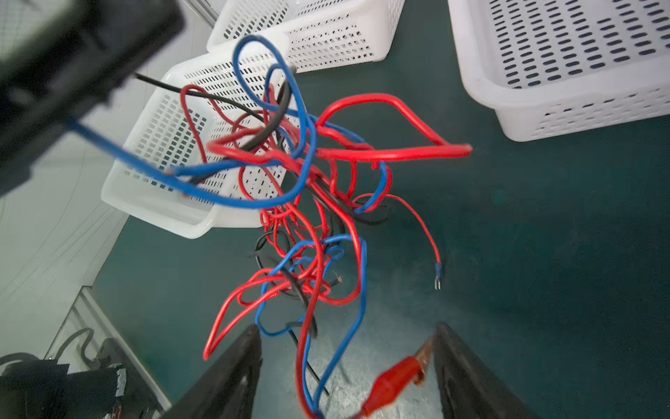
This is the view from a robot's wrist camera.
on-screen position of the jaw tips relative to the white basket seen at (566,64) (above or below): below
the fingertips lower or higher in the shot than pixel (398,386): higher
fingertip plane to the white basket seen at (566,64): 197 millimeters
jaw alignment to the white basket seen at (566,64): 217 millimeters right, 97 millimeters up
